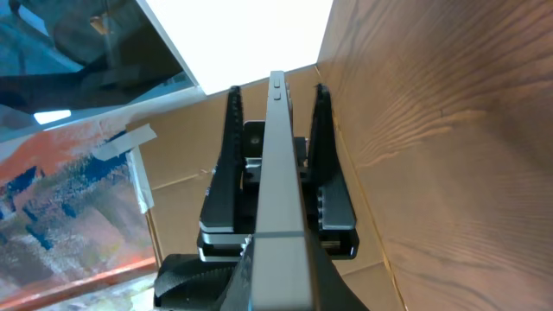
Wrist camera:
The range offset of point [101, 122] beyond point [80, 49] is 8.8 inches.
Point [159, 173] lies at roughly 30.9 inches from the camera.
Measured from the camera, point [161, 219] sits behind point [473, 282] by 14.3 inches.
The 3D distance between point [217, 115] and point [80, 49] comes to 13.6 inches.
Point [217, 115] appears at a camera distance of 31.7 inches.
The depth of point [308, 58] is 31.6 inches.
Straight-line distance, point [101, 122] to point [473, 282]: 36.7 inches.
